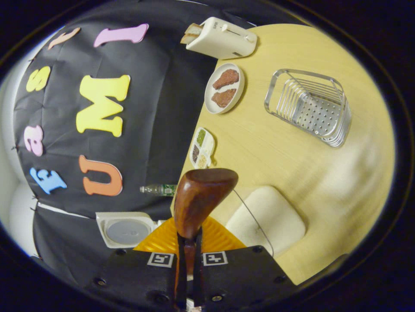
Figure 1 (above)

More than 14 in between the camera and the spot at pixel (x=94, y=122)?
yes
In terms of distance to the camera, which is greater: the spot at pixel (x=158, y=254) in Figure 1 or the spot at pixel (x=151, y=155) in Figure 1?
the spot at pixel (x=151, y=155) in Figure 1
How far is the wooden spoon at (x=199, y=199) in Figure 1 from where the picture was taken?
3.0 in
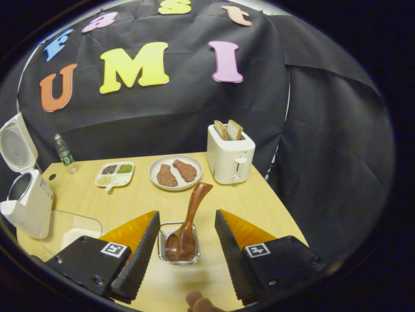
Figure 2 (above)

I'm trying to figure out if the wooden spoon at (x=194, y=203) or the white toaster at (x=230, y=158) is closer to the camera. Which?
the wooden spoon
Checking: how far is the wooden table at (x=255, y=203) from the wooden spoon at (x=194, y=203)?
10.0 in
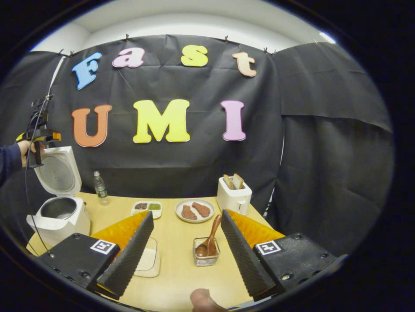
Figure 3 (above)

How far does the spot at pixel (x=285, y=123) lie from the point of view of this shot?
39.2 in
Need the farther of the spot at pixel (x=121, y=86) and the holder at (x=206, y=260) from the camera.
the spot at pixel (x=121, y=86)
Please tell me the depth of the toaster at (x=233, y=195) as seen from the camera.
23.2 in
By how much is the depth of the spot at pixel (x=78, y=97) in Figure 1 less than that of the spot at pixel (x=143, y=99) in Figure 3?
12.9 in
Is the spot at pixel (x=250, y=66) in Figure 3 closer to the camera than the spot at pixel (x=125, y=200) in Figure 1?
no
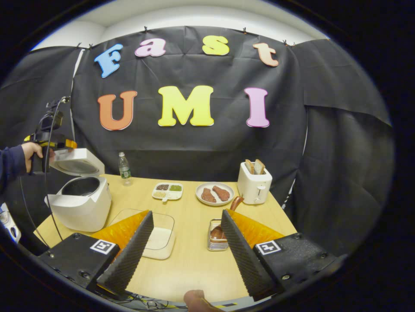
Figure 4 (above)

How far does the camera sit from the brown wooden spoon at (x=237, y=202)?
16.6 in
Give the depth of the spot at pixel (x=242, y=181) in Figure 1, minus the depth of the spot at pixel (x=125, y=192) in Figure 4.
-12.5 in
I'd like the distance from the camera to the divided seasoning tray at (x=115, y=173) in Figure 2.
18.2 in
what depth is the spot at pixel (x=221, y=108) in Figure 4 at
34.5 in
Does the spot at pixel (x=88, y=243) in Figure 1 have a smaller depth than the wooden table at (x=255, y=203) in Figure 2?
no
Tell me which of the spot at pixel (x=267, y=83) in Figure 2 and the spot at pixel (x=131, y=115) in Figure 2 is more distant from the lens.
the spot at pixel (x=267, y=83) in Figure 2
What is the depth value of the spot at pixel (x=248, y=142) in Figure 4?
36.4 in
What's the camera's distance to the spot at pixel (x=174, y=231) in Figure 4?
17.2 in
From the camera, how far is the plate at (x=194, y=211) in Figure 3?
26.4 in
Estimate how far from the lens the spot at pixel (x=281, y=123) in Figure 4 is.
35.6 in
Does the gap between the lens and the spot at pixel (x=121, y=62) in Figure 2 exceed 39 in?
no
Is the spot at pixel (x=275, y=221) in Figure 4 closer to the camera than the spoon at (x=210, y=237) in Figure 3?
no
